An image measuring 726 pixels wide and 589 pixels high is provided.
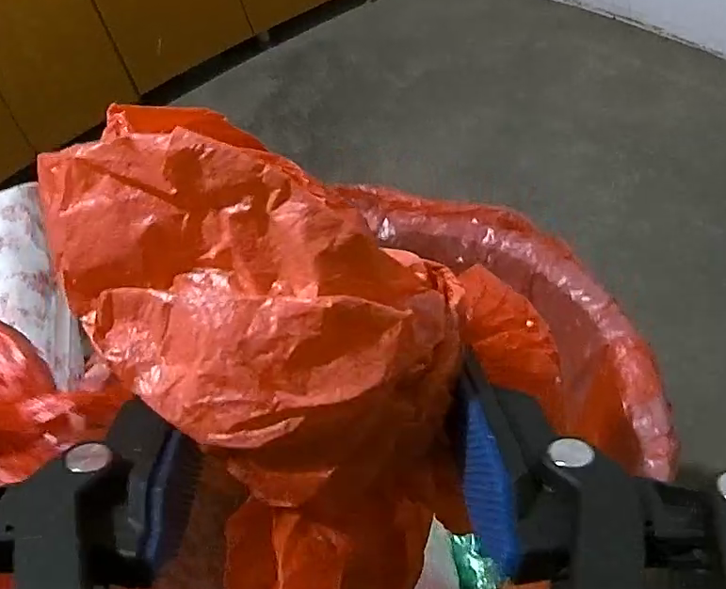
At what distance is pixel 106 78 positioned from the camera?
59.80 inches

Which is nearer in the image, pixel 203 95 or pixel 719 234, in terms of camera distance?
pixel 719 234

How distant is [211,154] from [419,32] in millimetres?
1663

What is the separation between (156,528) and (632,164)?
1087 mm

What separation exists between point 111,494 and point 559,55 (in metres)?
1.46

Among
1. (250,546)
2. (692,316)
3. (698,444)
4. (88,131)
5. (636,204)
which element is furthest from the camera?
(88,131)

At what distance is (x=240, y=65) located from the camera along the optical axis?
67.55 inches

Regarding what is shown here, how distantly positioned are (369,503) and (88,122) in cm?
177.9

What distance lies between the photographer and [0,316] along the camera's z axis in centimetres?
35.3

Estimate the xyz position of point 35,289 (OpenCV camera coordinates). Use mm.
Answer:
(-244, 4, 386)

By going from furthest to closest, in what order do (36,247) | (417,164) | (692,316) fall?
(417,164)
(692,316)
(36,247)

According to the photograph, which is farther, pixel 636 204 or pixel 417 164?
pixel 417 164

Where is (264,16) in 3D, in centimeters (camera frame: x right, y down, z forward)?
(-30.9, -86.9, 165.7)

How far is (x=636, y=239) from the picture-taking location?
0.87 metres

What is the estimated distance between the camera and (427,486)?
105 mm

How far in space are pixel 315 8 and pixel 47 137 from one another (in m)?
0.98

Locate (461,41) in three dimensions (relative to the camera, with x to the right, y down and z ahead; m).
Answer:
(0.277, -0.676, 1.452)

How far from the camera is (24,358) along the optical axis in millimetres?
157

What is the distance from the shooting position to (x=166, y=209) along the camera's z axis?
0.08m

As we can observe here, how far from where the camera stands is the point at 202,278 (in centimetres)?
7.9

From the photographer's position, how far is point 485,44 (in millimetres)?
1409

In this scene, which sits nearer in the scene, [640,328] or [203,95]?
[640,328]

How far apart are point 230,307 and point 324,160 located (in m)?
1.21
